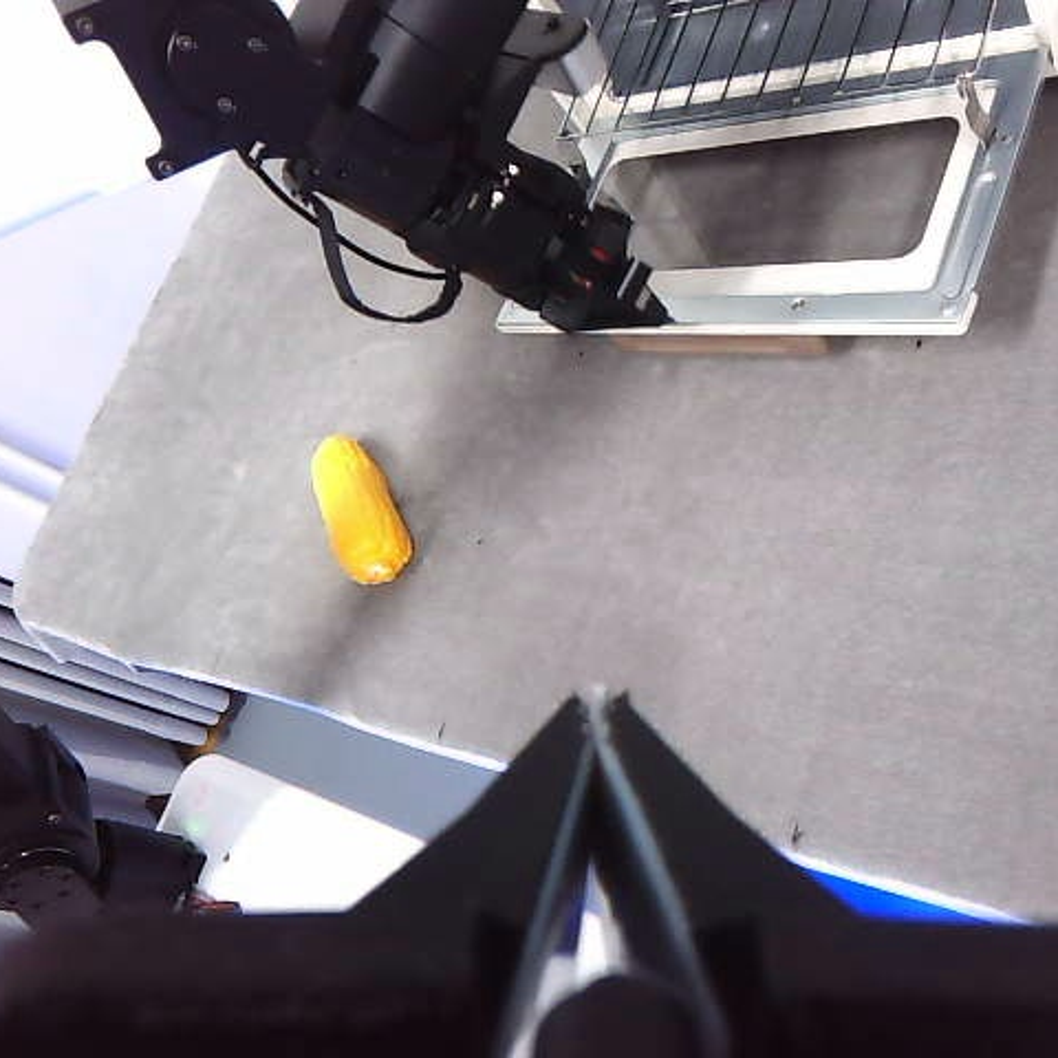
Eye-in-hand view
Operator: Is the yellow corn cob at 369,534 more than 10 cm wide, edge to edge?
(1) No
(2) Yes
Robot: 1
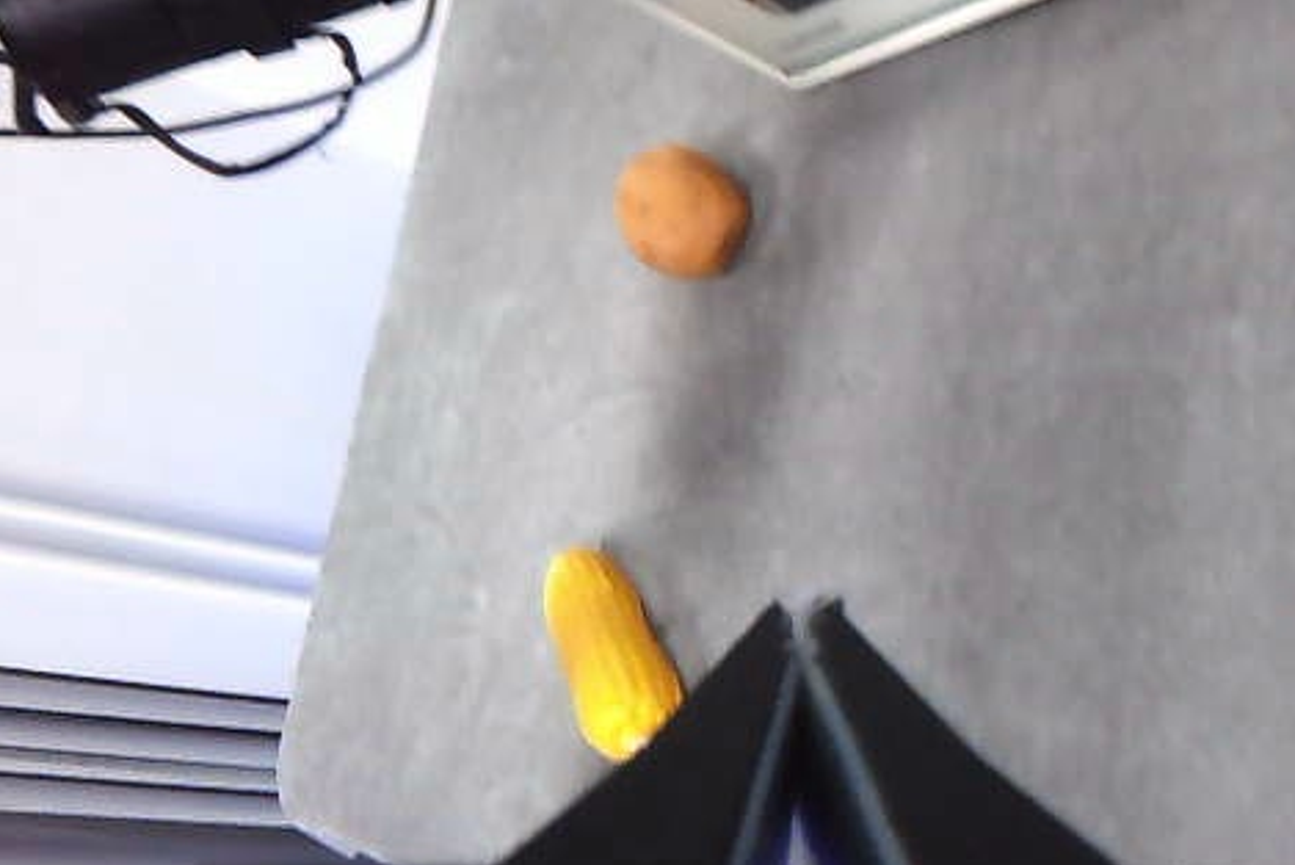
Operator: Is the potato at 683,203 more than 3 cm wide, edge to edge?
(1) Yes
(2) No
Robot: 1
